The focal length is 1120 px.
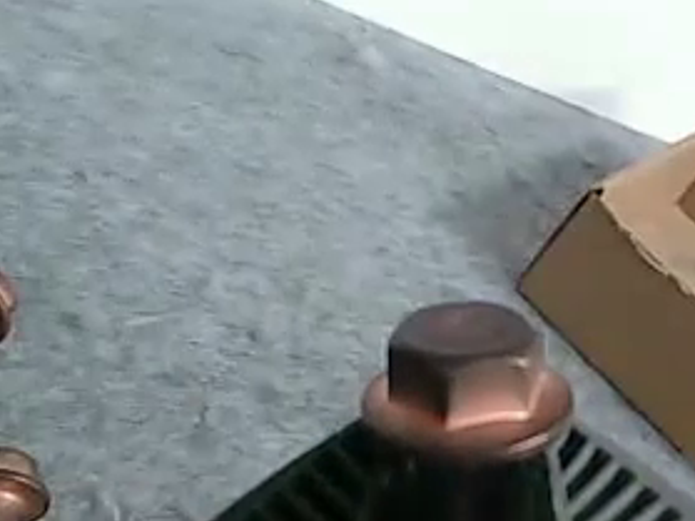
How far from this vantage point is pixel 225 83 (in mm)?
405

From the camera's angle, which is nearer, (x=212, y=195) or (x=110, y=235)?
(x=110, y=235)

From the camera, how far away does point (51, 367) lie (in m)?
0.28

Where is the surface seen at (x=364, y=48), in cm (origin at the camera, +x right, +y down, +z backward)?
(0.7, -8.7, -46.3)

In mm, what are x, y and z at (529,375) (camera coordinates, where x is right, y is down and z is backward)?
(17, 11, -105)

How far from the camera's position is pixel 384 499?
11.0cm

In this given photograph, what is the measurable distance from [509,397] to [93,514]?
175mm

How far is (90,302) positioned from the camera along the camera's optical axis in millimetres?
304

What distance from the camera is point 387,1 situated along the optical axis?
48.8 cm

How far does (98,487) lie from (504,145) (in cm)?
26.1

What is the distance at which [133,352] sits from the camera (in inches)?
11.74

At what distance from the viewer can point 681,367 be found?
36.8cm

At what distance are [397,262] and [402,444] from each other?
0.27 meters

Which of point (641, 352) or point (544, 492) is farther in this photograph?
point (641, 352)

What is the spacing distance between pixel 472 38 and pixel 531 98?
0.04 metres

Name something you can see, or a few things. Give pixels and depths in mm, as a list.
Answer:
- copper bolt [467, 382]: 104 mm

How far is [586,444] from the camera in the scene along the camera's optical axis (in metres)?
0.11

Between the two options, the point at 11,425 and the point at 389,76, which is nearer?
the point at 11,425
